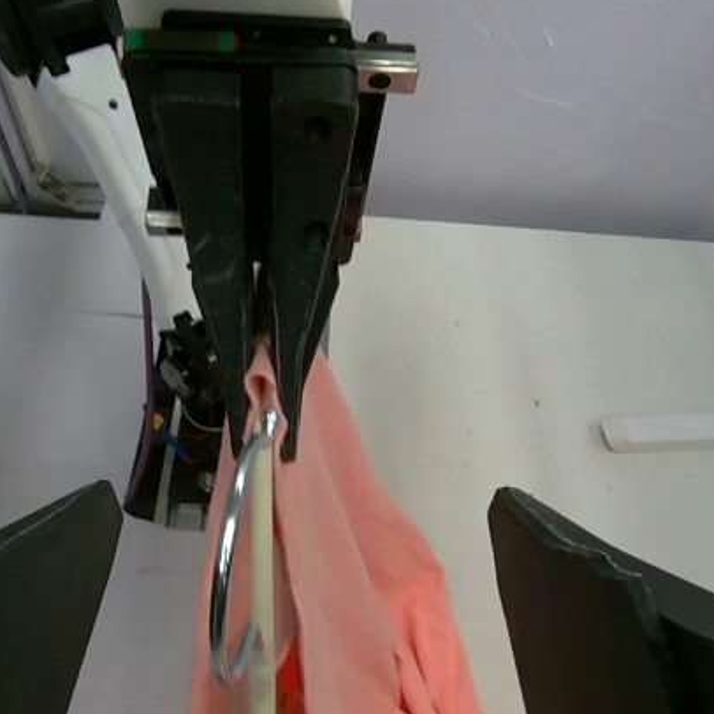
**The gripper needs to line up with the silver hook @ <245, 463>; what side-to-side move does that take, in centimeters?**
left: 2.0 centimetres

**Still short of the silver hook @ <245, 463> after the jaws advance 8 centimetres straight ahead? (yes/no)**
no

